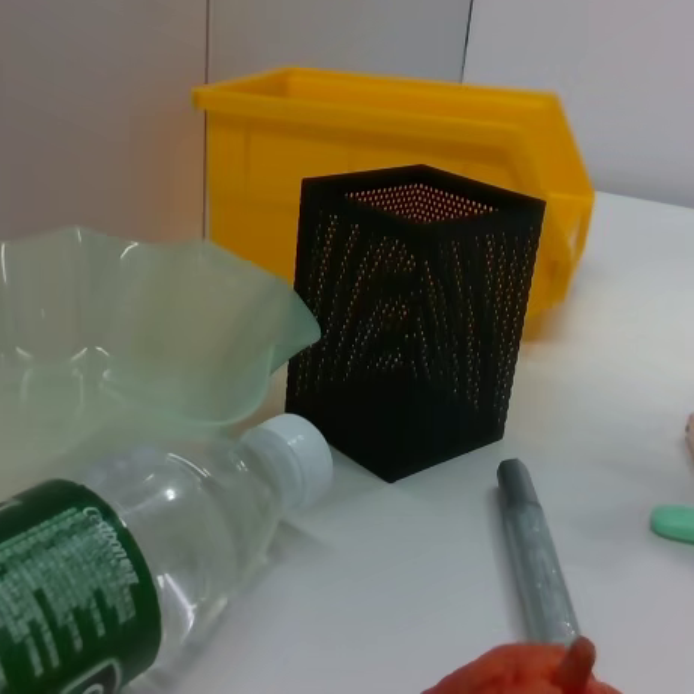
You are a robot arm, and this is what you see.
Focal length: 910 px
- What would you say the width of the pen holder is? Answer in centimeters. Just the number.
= 8.9
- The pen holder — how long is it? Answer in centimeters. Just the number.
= 13.9
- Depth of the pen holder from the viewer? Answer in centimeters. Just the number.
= 33.0
